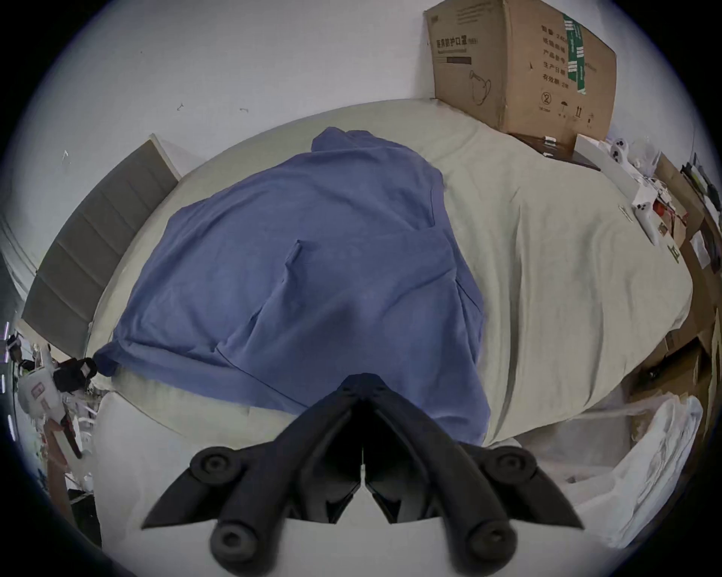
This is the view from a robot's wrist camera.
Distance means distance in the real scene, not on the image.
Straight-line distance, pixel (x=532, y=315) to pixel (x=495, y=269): 6cm.
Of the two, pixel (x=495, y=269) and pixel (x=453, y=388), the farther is pixel (x=495, y=269).
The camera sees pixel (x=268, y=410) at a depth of 15cm.
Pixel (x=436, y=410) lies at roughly 13cm from the camera.
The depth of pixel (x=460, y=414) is 13cm.
